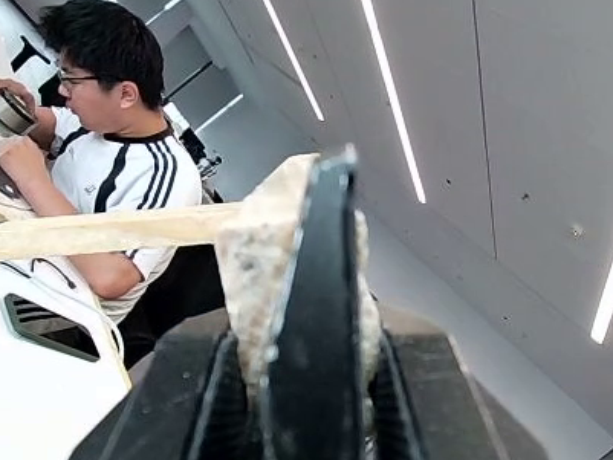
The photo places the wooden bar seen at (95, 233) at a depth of 5 inches.
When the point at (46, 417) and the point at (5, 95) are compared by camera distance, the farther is the point at (5, 95).
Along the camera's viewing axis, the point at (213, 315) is 3 inches out.
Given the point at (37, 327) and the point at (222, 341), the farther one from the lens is the point at (37, 327).
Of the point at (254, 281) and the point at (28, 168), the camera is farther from the point at (28, 168).
